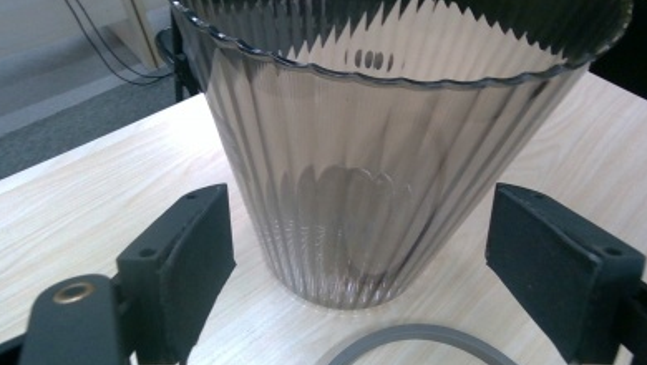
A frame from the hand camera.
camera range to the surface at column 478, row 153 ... 13.7 centimetres.
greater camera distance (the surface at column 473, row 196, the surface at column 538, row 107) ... The surface at column 473, row 196.
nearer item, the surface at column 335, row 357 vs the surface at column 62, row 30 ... The surface at column 335, row 357.
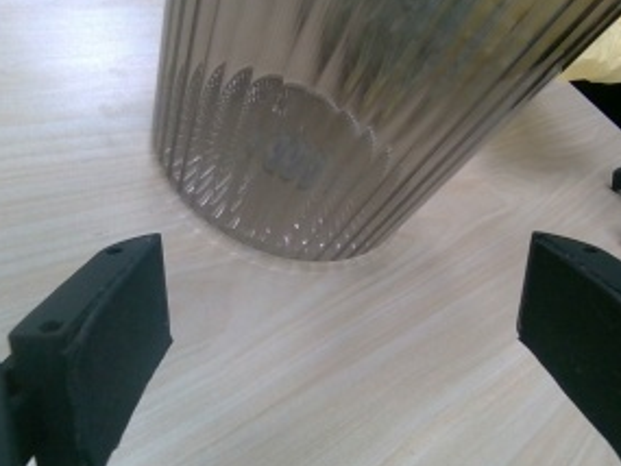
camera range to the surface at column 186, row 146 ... 22.9 centimetres.
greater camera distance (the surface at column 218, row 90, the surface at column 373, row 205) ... The surface at column 373, row 205.
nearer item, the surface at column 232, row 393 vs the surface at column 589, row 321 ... The surface at column 589, row 321.
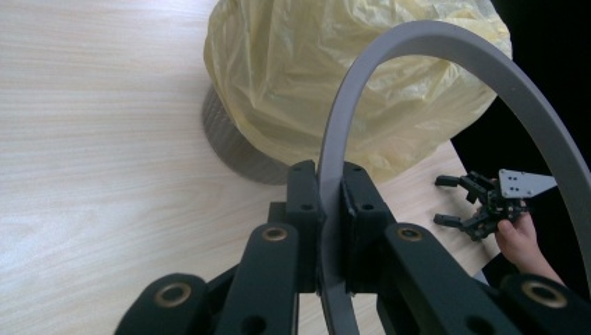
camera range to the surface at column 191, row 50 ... 39.4 centimetres.
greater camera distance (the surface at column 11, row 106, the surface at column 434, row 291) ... The surface at column 11, row 106.
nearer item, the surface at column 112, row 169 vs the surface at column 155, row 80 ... The surface at column 112, row 169.
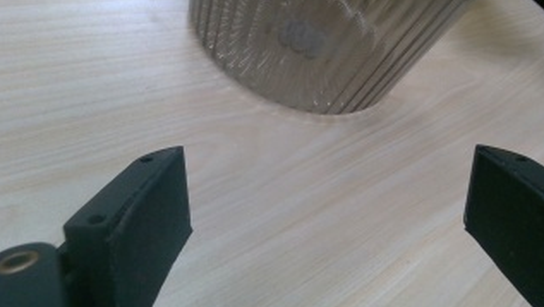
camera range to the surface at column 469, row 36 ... 40.3 centimetres.
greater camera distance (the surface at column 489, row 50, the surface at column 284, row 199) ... The surface at column 489, row 50.
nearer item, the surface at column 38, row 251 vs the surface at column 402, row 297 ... The surface at column 38, row 251.
